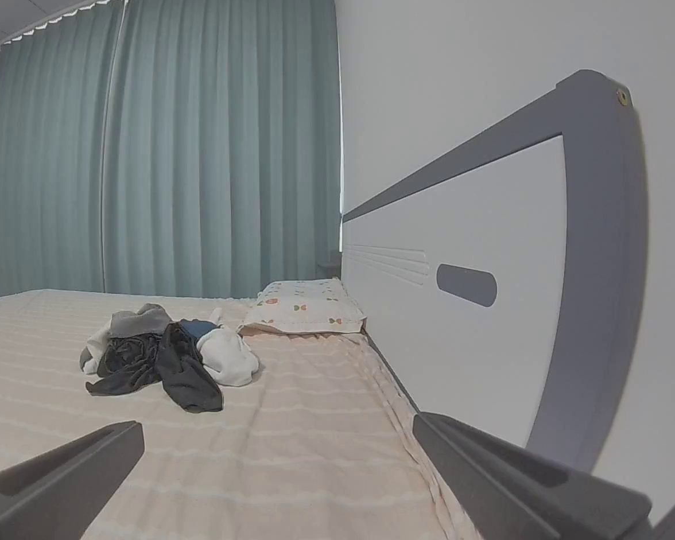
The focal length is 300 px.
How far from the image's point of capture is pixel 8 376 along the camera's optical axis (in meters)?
0.410

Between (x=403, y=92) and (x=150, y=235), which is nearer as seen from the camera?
(x=403, y=92)

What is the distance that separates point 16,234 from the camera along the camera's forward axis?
5.229 feet

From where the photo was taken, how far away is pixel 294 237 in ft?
6.319

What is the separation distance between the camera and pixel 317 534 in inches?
10.38

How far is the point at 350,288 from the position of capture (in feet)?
4.209

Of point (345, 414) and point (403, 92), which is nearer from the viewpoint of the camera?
point (345, 414)

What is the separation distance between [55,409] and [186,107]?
2006mm

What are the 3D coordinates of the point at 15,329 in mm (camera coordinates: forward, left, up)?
(674, 1154, -224)

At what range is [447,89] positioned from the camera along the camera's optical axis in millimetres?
430

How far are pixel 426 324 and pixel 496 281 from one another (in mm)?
210

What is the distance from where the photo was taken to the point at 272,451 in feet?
1.343

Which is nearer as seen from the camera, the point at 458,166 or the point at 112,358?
the point at 458,166

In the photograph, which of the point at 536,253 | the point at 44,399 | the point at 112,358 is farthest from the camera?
the point at 112,358

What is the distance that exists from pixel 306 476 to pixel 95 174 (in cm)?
237.2

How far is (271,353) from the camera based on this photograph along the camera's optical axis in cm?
80.9

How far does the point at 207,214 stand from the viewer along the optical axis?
1812mm

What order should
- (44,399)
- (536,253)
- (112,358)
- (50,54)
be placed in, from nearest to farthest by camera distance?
(536,253) → (44,399) → (112,358) → (50,54)

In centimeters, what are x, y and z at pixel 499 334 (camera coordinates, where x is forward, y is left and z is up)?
(31.6, -18.0, -6.9)

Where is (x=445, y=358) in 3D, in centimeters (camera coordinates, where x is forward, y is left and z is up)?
(43.5, -16.3, -12.9)

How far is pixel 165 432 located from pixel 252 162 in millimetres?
1740

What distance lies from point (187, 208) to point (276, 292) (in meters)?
1.047

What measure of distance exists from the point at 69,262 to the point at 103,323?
1.403 m
